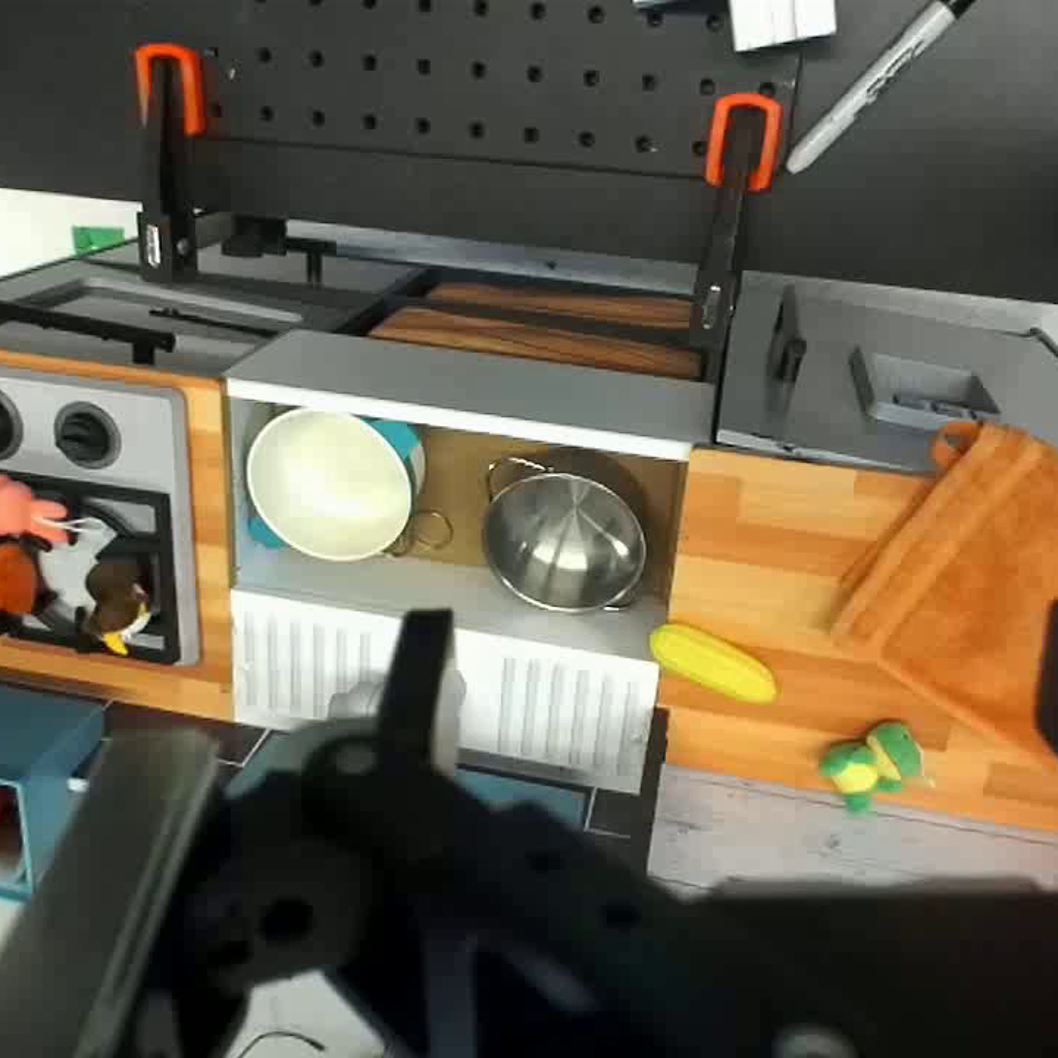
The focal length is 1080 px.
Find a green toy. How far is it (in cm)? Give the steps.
Pixel: (869, 766)
Edges: (835, 787), (912, 739)
Apparent size = sqrt((912 - 835)**2 + (787 - 739)**2) = 91 px
Real size ~ 6.2 cm
Depth = focal length * real size / apparent size = 1080 * 6.2 / 91 = 73.6 cm
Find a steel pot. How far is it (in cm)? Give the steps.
Pixel: (562, 531)
Edges: (482, 531), (644, 531)
Apparent size = 644 - 482 = 162 px
Real size ~ 11.9 cm
Depth = focal length * real size / apparent size = 1080 * 11.9 / 162 = 79.3 cm
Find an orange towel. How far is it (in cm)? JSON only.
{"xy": [1024, 534], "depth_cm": 66.5}
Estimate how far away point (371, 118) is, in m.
0.514
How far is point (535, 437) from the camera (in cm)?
73.1
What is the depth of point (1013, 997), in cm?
8.1
